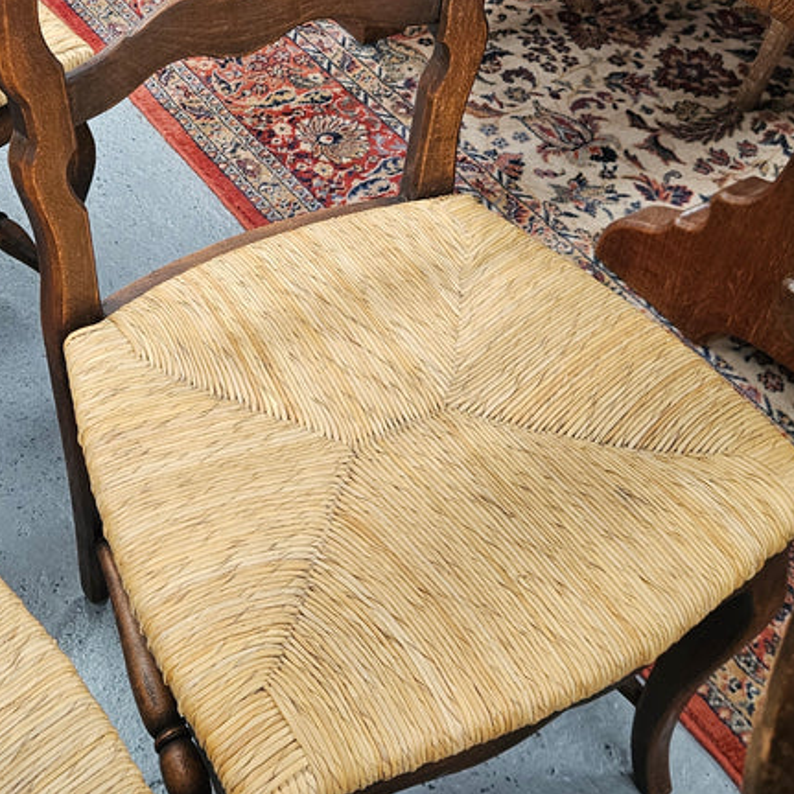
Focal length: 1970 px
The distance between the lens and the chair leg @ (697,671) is 147.6cm.
